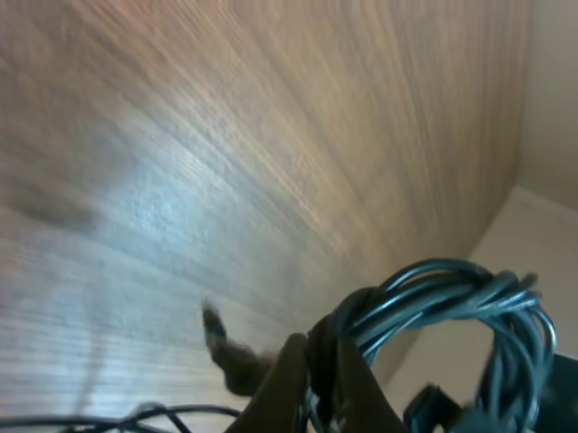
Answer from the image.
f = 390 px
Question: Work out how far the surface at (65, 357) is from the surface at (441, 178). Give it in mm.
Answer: roughly 431 mm

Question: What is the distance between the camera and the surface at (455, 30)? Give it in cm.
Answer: That's 34.7 cm.

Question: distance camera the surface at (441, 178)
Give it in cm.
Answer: 48.5 cm or so.

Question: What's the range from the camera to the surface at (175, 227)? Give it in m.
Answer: Maybe 0.230 m.

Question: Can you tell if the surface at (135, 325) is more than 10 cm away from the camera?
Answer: yes

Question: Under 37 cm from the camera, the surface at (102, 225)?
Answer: yes

